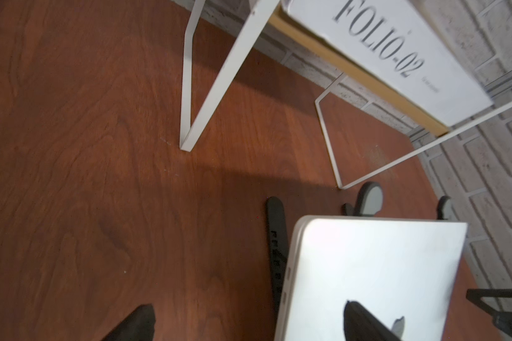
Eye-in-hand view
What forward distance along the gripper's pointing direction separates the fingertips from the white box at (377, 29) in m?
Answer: 0.112 m
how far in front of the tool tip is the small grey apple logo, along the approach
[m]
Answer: 0.059 m
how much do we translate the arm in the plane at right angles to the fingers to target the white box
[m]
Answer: 0.086 m to the right, then 0.115 m up
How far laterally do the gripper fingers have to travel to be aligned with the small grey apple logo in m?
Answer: 0.140 m to the right
